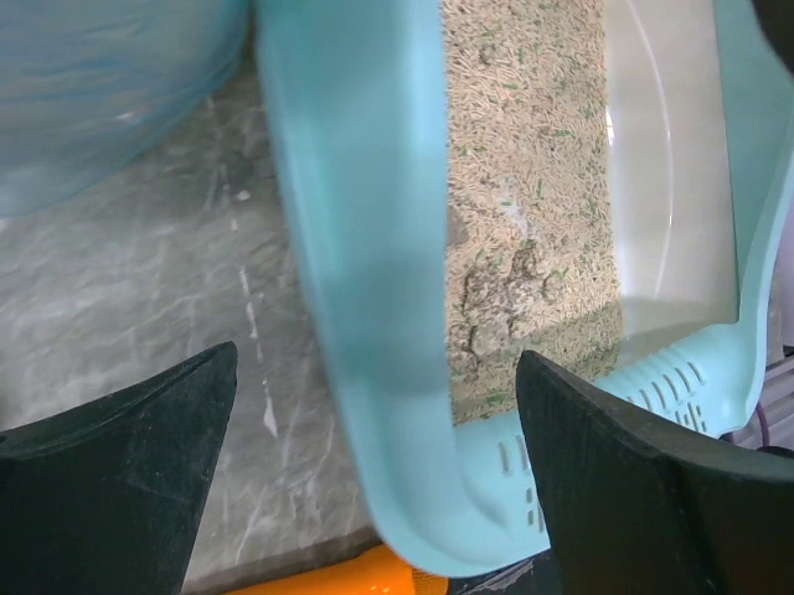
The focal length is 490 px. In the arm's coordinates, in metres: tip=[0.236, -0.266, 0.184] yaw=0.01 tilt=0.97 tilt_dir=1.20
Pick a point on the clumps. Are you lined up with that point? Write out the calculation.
Clumps: pixel (496, 298)
Going straight down, the gripper lands at: (255, 324)
Gap right in the image ≈ 0.175 m
Gap up in the image ≈ 0.017 m
Image right, in the arm's axes = (cos(yaw), sin(yaw)) = (cos(0.01), sin(0.01)) = (1.000, 0.010)
Image up, in the arm's axes = (-sin(yaw), cos(yaw)) = (-0.010, 1.000)
Move = gap right × image right + gap up × image up = 0.175 × (1.000, 0.010) + 0.017 × (-0.010, 1.000) = (0.175, 0.019) m
Target = tip + move = (0.236, -0.266) + (0.175, 0.019) = (0.411, -0.247) m
Distance to move = √(0.175² + 0.019²) = 0.176 m
Lined up (within 0.02 m)? 0.176 ≥ 0.02, so no
